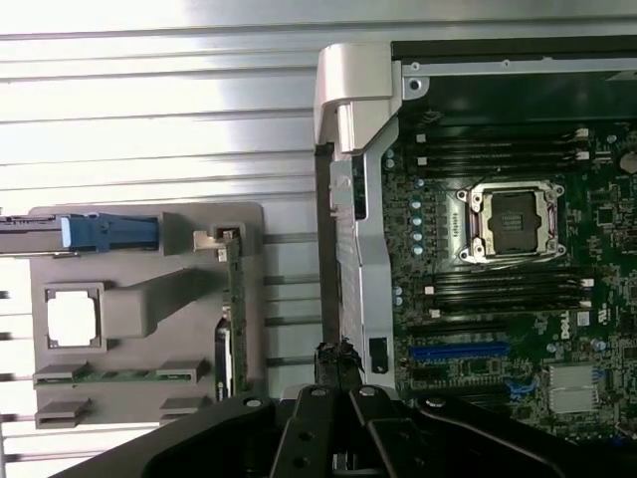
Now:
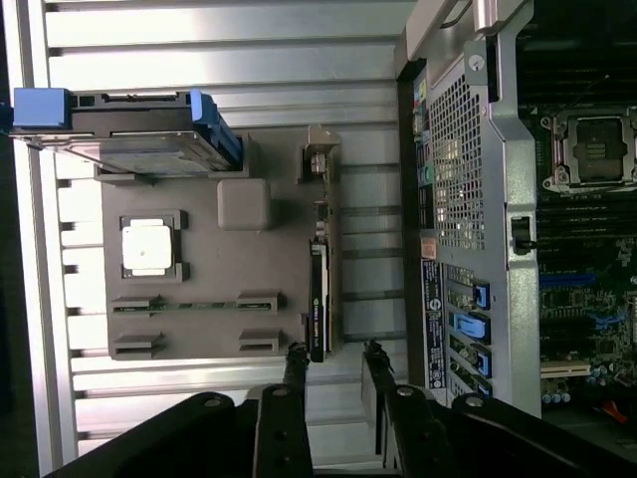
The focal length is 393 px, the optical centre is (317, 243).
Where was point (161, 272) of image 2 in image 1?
[86, 342]
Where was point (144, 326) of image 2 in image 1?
[71, 394]
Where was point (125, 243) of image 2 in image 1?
[51, 315]
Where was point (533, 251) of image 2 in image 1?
[391, 369]
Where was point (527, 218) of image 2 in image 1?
[384, 339]
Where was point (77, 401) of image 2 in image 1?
[7, 465]
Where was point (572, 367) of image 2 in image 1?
hidden
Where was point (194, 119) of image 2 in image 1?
[64, 245]
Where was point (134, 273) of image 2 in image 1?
[60, 343]
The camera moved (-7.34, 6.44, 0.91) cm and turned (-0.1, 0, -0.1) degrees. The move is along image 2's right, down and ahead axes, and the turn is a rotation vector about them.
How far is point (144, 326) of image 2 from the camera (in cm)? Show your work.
In image 1: (71, 394)
Lens distortion: small
With the camera's turn undone = (71, 394) rotated by (0.1, 0, 0.1) degrees = (71, 393)
Parallax in x = 71 - 144 = -73 px
Pixels from centre = 71 - 317 = -246 px
Depth = (focal length * move right - pixels from centre * move ahead) / parallax = (393 * (-7.34) - (-246) * 0.91) / (-73) = (-2884.62 - (-223.86)) / (-73) = -2660.76 / (-73) = 36.4 cm
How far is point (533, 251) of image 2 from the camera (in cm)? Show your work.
In image 1: (391, 369)
Lens distortion: small
With the camera's turn undone = (391, 369) rotated by (0.1, 0, 0.1) degrees = (391, 368)
Parallax in x = 391 - 533 = -142 px
Pixels from centre = 391 - 317 = 74 px
Depth = (focal length * move right - pixels from centre * move ahead) / parallax = (393 * (-7.34) - 74 * 0.91) / (-142) = (-2884.62 - 67.34) / (-142) = -2951.96 / (-142) = 20.8 cm
